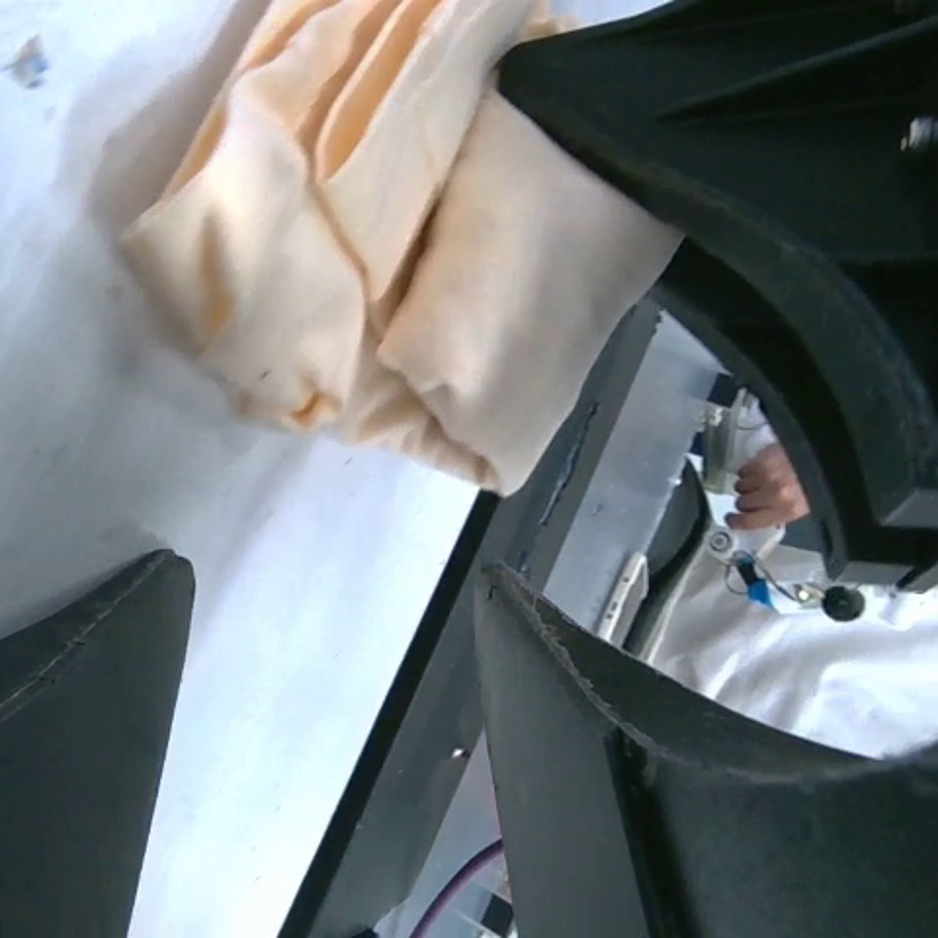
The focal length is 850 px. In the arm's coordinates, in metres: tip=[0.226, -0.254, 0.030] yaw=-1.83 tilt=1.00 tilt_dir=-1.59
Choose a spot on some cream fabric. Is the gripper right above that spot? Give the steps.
Cream fabric: at (409, 341)
Where the gripper would land: (217, 522)
Error right in the image ≈ 0.034 m
Error up in the image ≈ 0.030 m
Image right, in the arm's axes = (cos(yaw), sin(yaw)) = (cos(-1.83), sin(-1.83)) = (-0.256, -0.967)
Image up, in the arm's axes = (-sin(yaw), cos(yaw)) = (0.967, -0.256)
Move = error right × image right + error up × image up = 0.034 × (-0.256, -0.967) + 0.030 × (0.967, -0.256) = (0.020, -0.041) m
Goal = tip + move = (0.226, -0.254) + (0.020, -0.041) = (0.246, -0.295) m
Distance to move = √(0.020² + (-0.041)²) = 0.046 m
Lined up (within 0.02 m)? 0.046 ≥ 0.02, so no
